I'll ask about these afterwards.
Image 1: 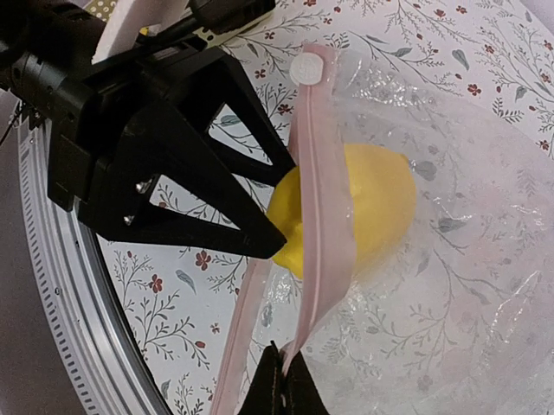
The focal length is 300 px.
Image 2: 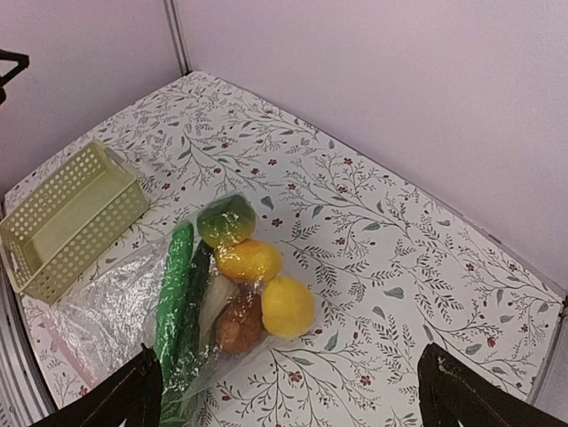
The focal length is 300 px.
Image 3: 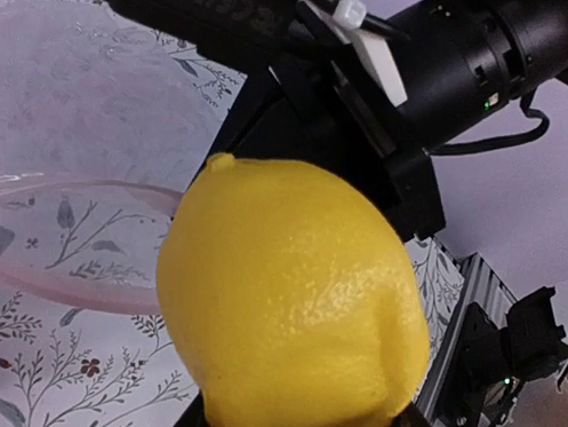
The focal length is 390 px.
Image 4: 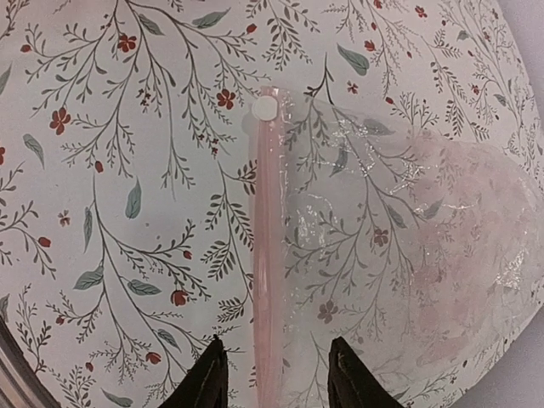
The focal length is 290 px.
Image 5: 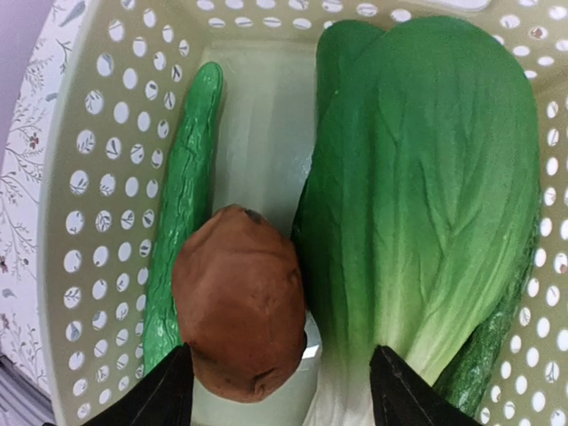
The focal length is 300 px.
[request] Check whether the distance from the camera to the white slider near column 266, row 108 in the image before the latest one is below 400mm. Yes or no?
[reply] Yes.
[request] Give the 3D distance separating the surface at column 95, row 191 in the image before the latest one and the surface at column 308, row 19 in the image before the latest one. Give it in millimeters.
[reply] 209mm.
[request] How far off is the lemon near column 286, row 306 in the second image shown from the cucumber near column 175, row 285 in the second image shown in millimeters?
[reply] 129mm.
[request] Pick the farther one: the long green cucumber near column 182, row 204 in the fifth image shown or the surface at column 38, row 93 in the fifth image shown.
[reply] The surface at column 38, row 93 in the fifth image shown.
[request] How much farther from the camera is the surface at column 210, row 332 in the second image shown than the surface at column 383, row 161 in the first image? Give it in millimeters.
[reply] 176mm.
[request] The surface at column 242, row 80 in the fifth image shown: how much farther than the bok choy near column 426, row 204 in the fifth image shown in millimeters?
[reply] 67mm.
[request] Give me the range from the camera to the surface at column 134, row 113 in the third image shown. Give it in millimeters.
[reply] 373mm.
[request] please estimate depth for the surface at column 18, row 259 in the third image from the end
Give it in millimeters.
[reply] 242mm.
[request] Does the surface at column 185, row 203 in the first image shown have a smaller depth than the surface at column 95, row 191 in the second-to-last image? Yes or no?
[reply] No.
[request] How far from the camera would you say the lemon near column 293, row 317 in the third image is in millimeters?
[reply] 67mm.
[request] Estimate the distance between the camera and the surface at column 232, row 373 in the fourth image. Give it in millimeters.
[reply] 201mm.
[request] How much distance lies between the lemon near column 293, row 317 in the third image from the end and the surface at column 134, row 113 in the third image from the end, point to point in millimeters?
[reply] 364mm.
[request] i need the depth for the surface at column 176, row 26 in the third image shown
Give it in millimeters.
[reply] 83mm.
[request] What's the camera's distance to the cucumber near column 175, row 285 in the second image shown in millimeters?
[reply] 322mm.
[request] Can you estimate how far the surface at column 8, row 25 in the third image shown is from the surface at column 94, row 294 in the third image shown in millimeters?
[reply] 334mm.
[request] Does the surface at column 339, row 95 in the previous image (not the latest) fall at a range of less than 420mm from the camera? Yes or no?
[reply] Yes.
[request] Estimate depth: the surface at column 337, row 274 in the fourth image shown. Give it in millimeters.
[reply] 219mm.
